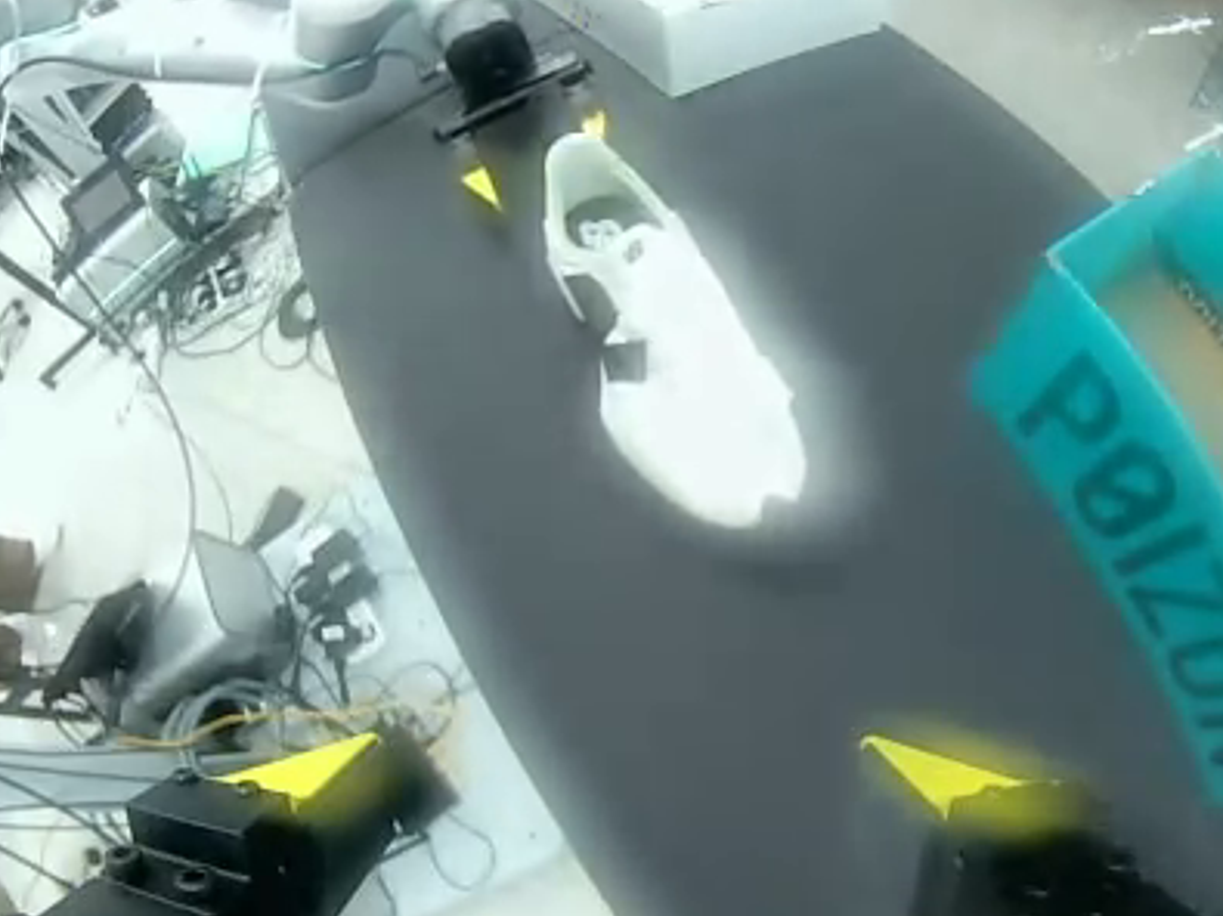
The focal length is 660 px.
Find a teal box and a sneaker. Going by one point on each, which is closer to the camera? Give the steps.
Teal box: pixel (1168, 490), depth ≈ 27.6 cm
Sneaker: pixel (695, 403), depth ≈ 37.5 cm
Depths: 27.6 < 37.5
Closer to the camera: teal box
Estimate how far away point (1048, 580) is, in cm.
38.5
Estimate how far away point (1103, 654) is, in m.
0.363
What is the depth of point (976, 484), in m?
0.411
